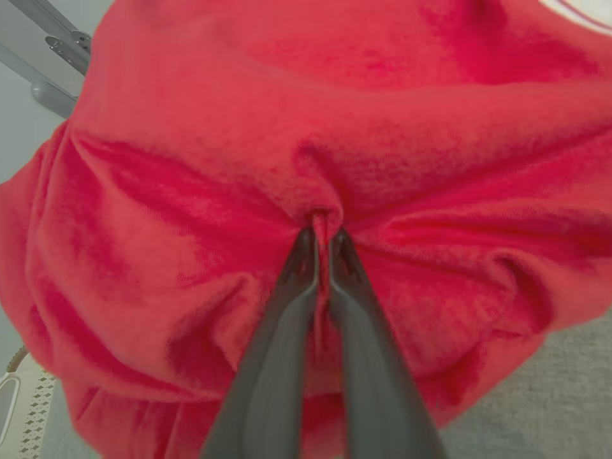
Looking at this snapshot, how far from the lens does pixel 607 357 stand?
0.319 ft

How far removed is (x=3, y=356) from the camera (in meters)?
0.474

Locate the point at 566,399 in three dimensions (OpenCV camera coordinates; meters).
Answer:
(0.085, 0.056, 0.098)

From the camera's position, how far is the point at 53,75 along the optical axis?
0.551 meters

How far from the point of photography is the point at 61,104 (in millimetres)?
557

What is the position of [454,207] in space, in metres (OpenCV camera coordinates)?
(0.047, -0.007, 0.096)

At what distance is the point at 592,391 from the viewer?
9.6cm

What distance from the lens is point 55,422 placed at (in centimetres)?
17.2

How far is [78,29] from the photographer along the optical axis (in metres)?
0.572

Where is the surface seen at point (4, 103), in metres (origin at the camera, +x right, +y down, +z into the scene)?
(-0.478, -0.199, 0.476)

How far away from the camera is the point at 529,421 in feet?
0.327

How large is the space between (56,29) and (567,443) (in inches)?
33.72

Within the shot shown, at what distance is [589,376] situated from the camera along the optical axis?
0.097 m
